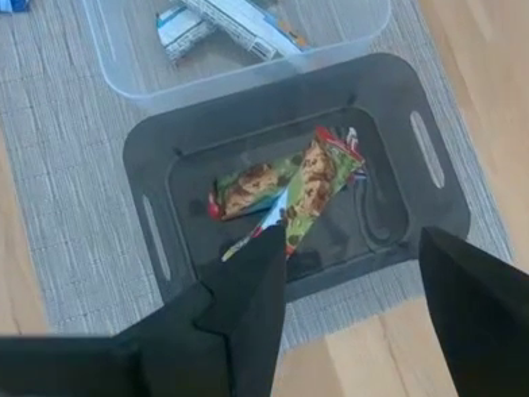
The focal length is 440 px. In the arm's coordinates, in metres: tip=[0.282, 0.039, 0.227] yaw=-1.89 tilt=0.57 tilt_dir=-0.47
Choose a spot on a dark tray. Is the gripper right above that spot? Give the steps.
Dark tray: pixel (201, 142)
Spot straight below the gripper: (289, 261)
Gap right in the image ~ -0.068 m
Gap up in the image ~ 0.089 m
Image right, in the arm's axes = (cos(yaw), sin(yaw)) = (cos(-1.89), sin(-1.89)) = (-0.314, -0.949)
Image up, in the arm's axes = (-sin(yaw), cos(yaw)) = (0.949, -0.314)
Move = gap right * image right + gap up * image up = -0.068 * (-0.314, -0.949) + 0.089 * (0.949, -0.314) = (0.106, 0.037) m
Goal = tip + move = (0.282, 0.039) + (0.106, 0.037) = (0.388, 0.076) m
Distance to move = sqrt(0.106**2 + 0.037**2) = 0.112 m
Lined up (within 0.02 m)? 0.112 >= 0.02, so no
